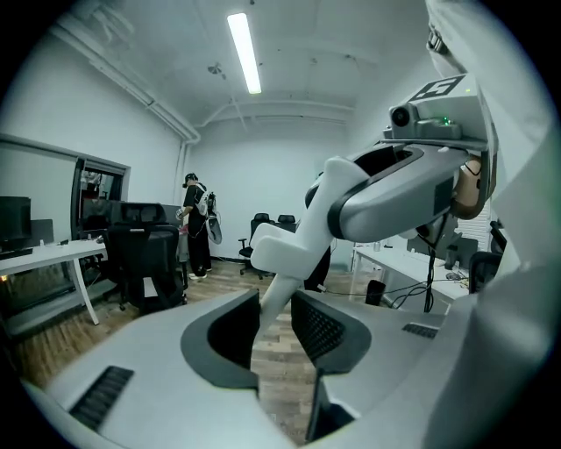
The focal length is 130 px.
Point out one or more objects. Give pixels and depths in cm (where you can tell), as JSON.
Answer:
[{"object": "handle", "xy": [273, 294]}, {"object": "standing person", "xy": [195, 231], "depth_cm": 198.6}]

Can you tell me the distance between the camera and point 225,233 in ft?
9.274

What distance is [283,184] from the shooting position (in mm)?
2721

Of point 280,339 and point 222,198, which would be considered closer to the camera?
point 280,339

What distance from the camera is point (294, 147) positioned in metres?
2.672

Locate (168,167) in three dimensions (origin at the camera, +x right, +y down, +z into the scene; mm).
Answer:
(-2286, -1191, 2153)

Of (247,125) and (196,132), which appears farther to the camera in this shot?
(247,125)

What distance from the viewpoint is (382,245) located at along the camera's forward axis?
1.514 meters

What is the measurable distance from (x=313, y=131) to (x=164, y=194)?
138.40 inches

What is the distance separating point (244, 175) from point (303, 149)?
4.732ft

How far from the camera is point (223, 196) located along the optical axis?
277.6 centimetres

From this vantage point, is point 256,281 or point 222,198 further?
point 222,198

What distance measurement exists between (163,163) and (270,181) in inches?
89.09

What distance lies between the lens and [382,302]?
1408mm

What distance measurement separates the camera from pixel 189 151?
104.64 inches

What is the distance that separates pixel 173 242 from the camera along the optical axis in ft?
2.537

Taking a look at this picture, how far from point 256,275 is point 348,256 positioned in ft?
6.605

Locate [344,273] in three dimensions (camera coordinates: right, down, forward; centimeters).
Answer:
(141.3, 102.9, 254.9)
